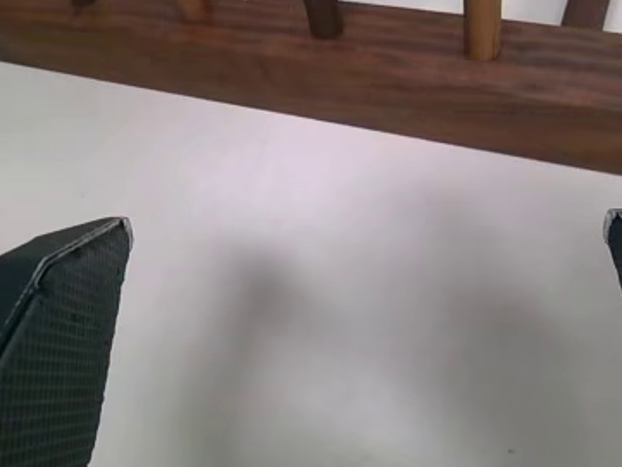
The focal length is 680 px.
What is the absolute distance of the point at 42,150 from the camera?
183 mm

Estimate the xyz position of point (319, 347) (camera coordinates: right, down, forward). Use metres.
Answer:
(0.002, 0.022, 0.134)

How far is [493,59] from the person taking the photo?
146 millimetres

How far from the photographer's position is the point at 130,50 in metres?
0.183

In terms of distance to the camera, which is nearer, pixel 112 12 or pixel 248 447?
pixel 248 447

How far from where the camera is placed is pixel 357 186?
0.155 metres

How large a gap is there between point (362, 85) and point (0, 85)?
0.117m

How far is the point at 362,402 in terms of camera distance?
126 millimetres

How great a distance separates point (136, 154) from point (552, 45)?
0.341ft

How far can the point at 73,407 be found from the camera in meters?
0.079

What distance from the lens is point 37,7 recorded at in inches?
7.55

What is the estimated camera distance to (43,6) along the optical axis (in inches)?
7.56

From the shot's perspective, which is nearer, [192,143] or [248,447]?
[248,447]

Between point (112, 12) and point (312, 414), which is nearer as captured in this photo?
point (312, 414)

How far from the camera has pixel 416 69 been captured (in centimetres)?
15.0

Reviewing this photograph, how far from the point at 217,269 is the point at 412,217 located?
0.044 metres

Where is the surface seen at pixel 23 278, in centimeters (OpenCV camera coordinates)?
(-3.1, 0.5, 7.3)

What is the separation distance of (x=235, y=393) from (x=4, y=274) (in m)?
0.066

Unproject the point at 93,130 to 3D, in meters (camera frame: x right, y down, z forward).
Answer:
(-0.059, -0.028, 0.184)

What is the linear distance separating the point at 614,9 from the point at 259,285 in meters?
0.117

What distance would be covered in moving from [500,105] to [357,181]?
0.117ft
